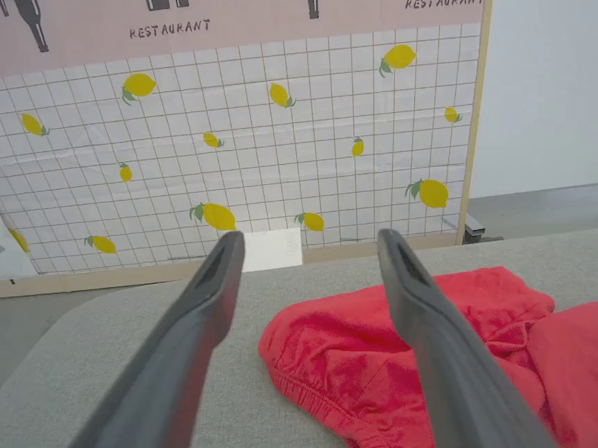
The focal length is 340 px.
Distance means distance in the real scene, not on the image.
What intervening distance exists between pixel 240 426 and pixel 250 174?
0.686 m

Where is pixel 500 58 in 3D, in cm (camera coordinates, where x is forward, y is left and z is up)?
(93.2, -56.7, 46.8)

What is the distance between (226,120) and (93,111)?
31.0cm

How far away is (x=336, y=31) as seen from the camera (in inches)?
28.67

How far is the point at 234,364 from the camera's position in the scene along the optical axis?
1.027ft

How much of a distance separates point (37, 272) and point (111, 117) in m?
0.570

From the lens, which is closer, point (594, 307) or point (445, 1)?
point (594, 307)

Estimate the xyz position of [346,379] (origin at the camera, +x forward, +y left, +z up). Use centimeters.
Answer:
(25.5, -3.5, -11.7)

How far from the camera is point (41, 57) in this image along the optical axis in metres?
0.712

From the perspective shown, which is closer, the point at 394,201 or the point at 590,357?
the point at 590,357

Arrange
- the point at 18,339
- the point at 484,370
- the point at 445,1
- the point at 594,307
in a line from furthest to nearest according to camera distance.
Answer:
the point at 18,339
the point at 445,1
the point at 594,307
the point at 484,370

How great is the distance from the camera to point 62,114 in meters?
0.777

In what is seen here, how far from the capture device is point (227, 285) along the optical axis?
9.2cm

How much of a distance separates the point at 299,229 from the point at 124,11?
64.6cm

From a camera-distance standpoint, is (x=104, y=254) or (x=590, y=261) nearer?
(x=590, y=261)

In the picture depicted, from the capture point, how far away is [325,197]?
36.34 inches

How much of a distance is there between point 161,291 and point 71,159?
1.971 ft

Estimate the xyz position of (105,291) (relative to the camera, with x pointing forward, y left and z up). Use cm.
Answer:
(103.3, 59.5, -20.7)

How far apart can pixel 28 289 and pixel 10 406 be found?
920 millimetres

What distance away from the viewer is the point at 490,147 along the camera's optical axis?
106.2cm

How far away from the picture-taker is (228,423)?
26.5 centimetres

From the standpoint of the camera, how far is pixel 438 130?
2.776ft

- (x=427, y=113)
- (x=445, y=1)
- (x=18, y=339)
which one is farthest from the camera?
(x=18, y=339)
